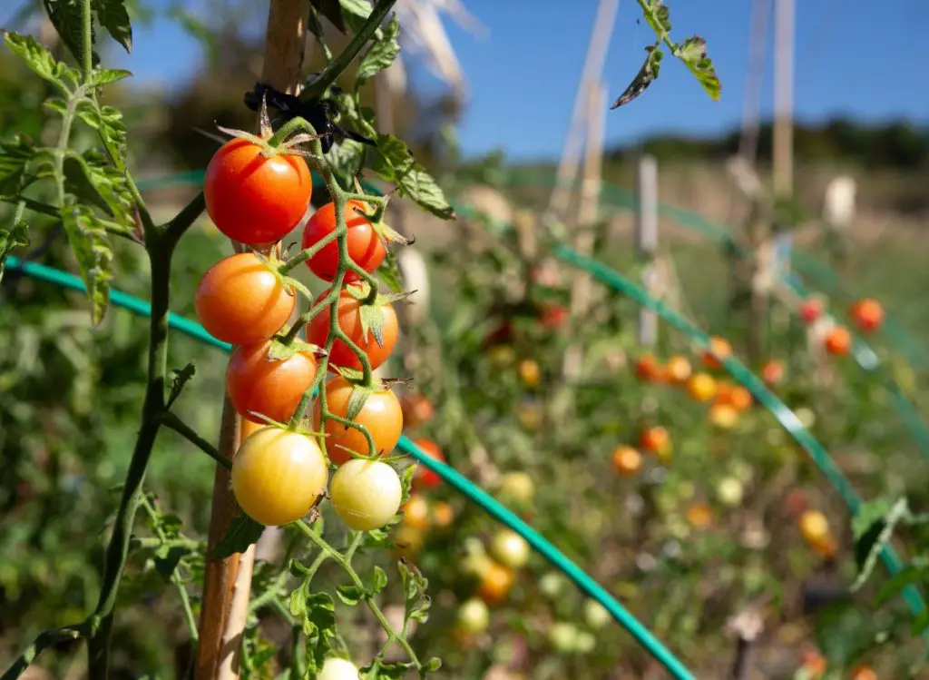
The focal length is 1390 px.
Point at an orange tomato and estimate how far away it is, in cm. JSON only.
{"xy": [242, 300], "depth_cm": 39.5}
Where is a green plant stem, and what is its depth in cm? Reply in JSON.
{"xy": [361, 586], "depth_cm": 41.9}
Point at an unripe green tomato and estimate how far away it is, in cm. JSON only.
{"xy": [365, 493], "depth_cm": 39.5}
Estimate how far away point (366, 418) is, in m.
0.40
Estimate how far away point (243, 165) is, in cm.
39.9
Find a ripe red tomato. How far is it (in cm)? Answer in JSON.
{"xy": [256, 192], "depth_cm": 40.0}
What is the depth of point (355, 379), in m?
0.41
